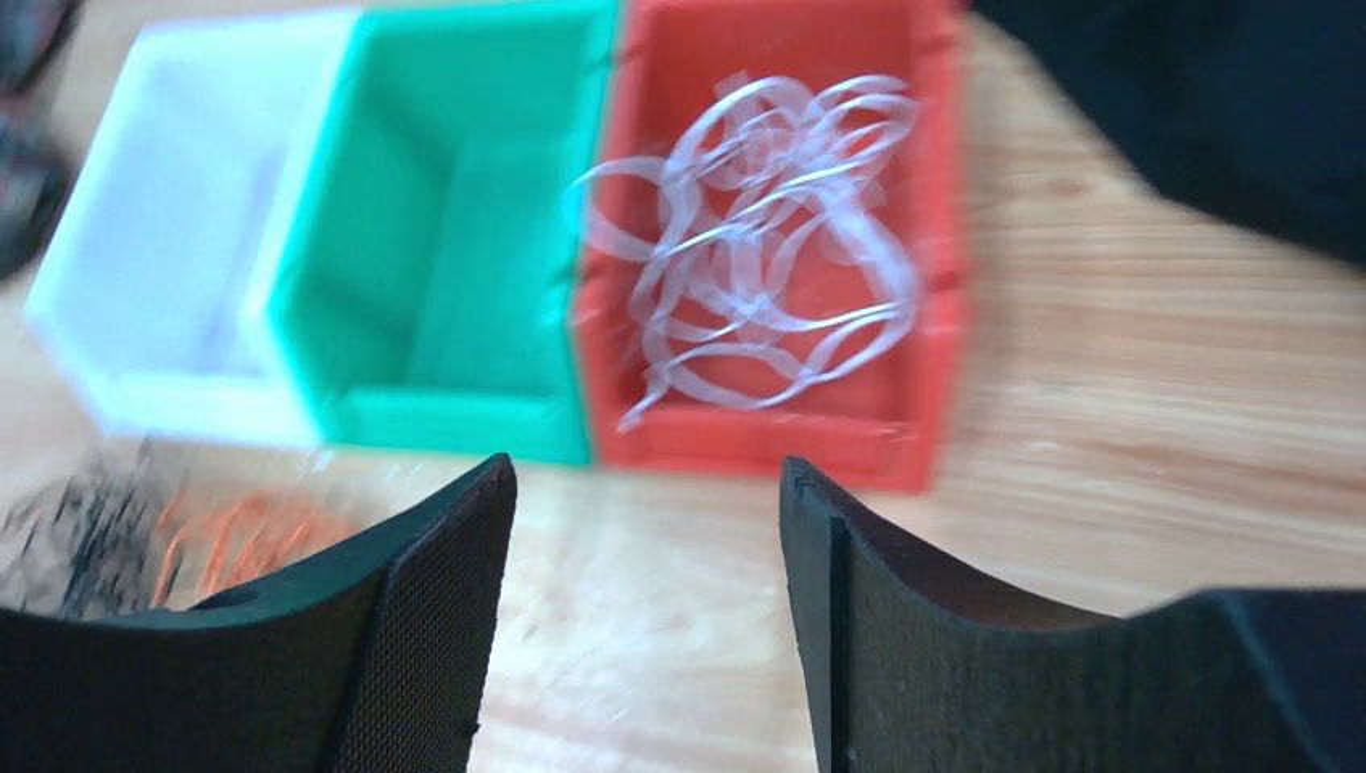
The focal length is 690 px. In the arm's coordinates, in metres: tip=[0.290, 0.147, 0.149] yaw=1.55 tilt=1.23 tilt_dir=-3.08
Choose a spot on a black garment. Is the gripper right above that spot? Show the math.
Black garment: at (1216, 84)
Where the gripper would land: (737, 549)
Error right in the picture ≈ 0.179 m
Error up in the picture ≈ 0.149 m
Picture right, in the arm's axes = (cos(yaw), sin(yaw)) = (cos(1.55), sin(1.55)) = (0.021, 1.000)
Picture up, in the arm's axes = (-sin(yaw), cos(yaw)) = (-1.000, 0.021)
Move = error right × picture right + error up × picture up = 0.179 × (0.021, 1.000) + 0.149 × (-1.000, 0.021) = (-0.145, 0.182) m
New position = tip + move = (0.290, 0.147) + (-0.145, 0.182) = (0.145, 0.329) m
Distance to move = √((-0.145)² + 0.182²) = 0.233 m
Lined up (within 0.02 m)? 0.233 ≥ 0.02, so no
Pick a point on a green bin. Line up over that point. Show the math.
Green bin: at (424, 282)
Where the gripper would land: (737, 549)
Error right in the picture ≈ -0.148 m
Error up in the picture ≈ 0.128 m
Picture right, in the arm's axes = (cos(yaw), sin(yaw)) = (cos(1.55), sin(1.55)) = (0.021, 1.000)
Picture up, in the arm's axes = (-sin(yaw), cos(yaw)) = (-1.000, 0.021)
Move = error right × picture right + error up × picture up = -0.148 × (0.021, 1.000) + 0.128 × (-1.000, 0.021) = (-0.131, -0.145) m
New position = tip + move = (0.290, 0.147) + (-0.131, -0.145) = (0.159, 0.002) m
Distance to move = √((-0.131)² + (-0.145)²) = 0.195 m
Lined up already (within 0.02 m)? 0.195 ≥ 0.02, so no
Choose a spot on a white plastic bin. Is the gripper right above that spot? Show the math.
White plastic bin: at (153, 282)
Where the gripper would land: (737, 549)
Error right in the picture ≈ -0.269 m
Error up in the picture ≈ 0.121 m
Picture right, in the arm's axes = (cos(yaw), sin(yaw)) = (cos(1.55), sin(1.55)) = (0.021, 1.000)
Picture up, in the arm's axes = (-sin(yaw), cos(yaw)) = (-1.000, 0.021)
Move = error right × picture right + error up × picture up = -0.269 × (0.021, 1.000) + 0.121 × (-1.000, 0.021) = (-0.127, -0.266) m
New position = tip + move = (0.290, 0.147) + (-0.127, -0.266) = (0.163, -0.119) m
Distance to move = √((-0.127)² + (-0.266)²) = 0.295 m
Lined up (within 0.02 m)? 0.295 ≥ 0.02, so no
